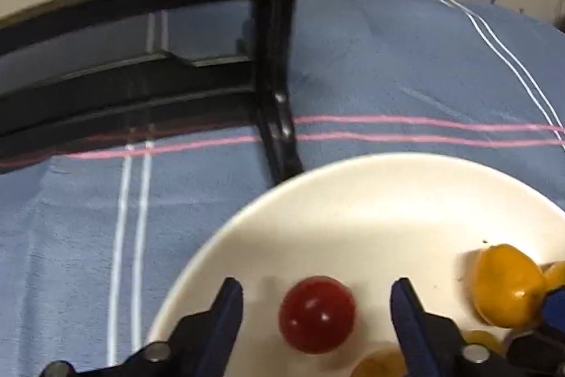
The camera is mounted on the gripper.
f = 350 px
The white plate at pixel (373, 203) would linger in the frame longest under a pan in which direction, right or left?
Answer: Right
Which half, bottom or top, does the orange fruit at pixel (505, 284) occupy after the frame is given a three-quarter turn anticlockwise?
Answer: Bottom
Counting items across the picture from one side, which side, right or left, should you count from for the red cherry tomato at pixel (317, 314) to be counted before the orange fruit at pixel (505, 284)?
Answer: Left
